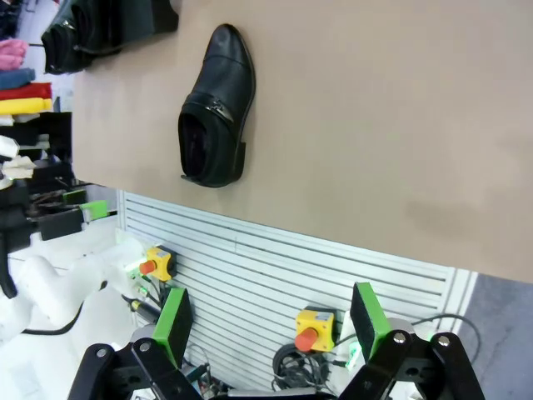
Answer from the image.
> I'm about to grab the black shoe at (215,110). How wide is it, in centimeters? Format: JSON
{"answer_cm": 9.9}
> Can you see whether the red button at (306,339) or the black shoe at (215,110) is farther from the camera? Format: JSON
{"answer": "red button"}
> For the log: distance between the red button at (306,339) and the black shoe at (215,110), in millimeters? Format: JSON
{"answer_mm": 448}
